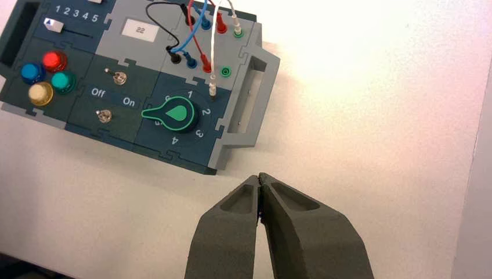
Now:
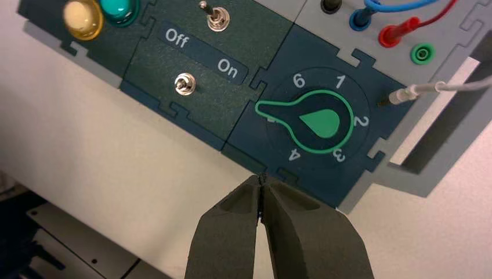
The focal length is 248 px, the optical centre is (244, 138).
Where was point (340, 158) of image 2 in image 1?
[200, 135]
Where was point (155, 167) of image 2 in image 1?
[101, 196]
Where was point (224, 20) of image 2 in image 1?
[123, 78]
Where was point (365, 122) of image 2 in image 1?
[208, 111]
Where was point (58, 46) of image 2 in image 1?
[24, 113]
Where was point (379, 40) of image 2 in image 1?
[204, 70]
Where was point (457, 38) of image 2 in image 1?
[239, 62]
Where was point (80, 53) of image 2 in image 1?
[38, 113]
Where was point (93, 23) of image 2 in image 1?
[47, 95]
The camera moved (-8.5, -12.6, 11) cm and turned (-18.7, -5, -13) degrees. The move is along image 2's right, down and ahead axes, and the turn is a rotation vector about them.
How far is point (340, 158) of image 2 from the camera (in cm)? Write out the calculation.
In image 1: (200, 135)
Lens distortion: small
Without the rotation = (200, 135) rotated by (18.7, 5, 13) degrees = (231, 44)
Parallax in y = 44 - 158 = -114 px
Pixels from centre = 44 - 138 = -94 px
Depth = (focal length * move down - pixels from centre * move ahead) / parallax = (248 * (-12.6) - (-94) * 11) / (-114) = (-3124.8 - (-1034)) / (-114) = -2090.8 / (-114) = 18.3 cm
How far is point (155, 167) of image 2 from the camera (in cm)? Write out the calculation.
In image 1: (101, 196)
Lens distortion: small
Without the rotation = (101, 196) rotated by (18.7, 5, 13) degrees = (129, 84)
Parallax in y = 84 - 167 = -83 px
Pixels from centre = 84 - 138 = -54 px
Depth = (focal length * move down - pixels from centre * move ahead) / parallax = (248 * (-12.6) - (-54) * 11) / (-83) = (-3124.8 - (-594)) / (-83) = -2530.8 / (-83) = 30.5 cm
